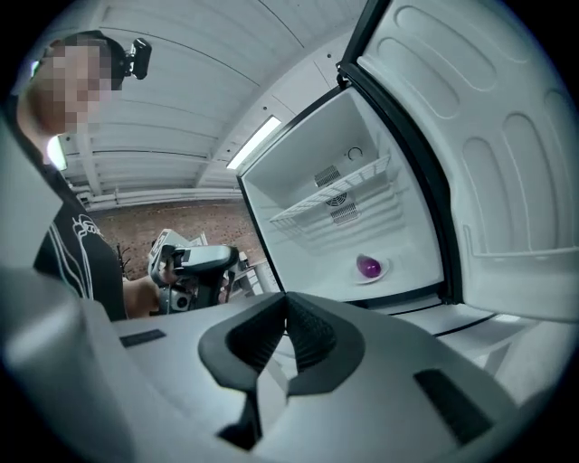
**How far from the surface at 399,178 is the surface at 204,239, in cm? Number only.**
200.6

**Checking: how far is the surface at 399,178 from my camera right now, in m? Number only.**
0.231

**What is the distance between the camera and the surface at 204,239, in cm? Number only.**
167.2

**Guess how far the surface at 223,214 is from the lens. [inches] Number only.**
124.6

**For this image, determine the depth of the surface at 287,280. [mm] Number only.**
385

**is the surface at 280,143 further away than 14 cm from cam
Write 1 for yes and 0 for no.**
1

